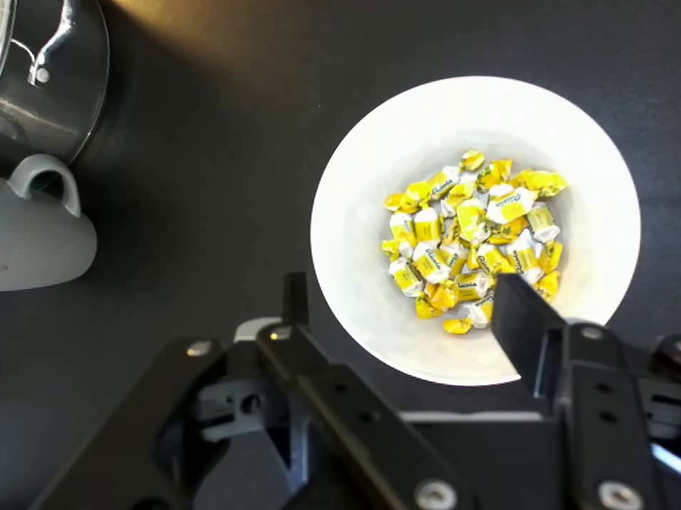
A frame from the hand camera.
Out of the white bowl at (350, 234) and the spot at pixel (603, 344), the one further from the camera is the white bowl at (350, 234).
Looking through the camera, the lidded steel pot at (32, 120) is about 40.0 cm away.
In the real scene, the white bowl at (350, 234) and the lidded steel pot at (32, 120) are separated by 28.0 cm, point to point.
